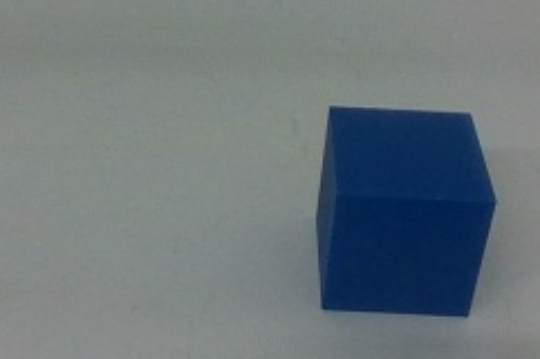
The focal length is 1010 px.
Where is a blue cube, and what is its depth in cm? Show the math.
Position in the image: (408, 198)
Edge pixels: (400, 313), (409, 113)
Size in pixels = sqrt((409 - 400)^2 + (313 - 113)^2) = 200 px
Physical size: about 6.6 cm
Depth = focal length * physical size / size in pixels = 1010 * 6.6 / 200 = 33.3 cm
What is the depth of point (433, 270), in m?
0.320
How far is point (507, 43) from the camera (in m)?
0.496
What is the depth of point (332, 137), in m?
0.329
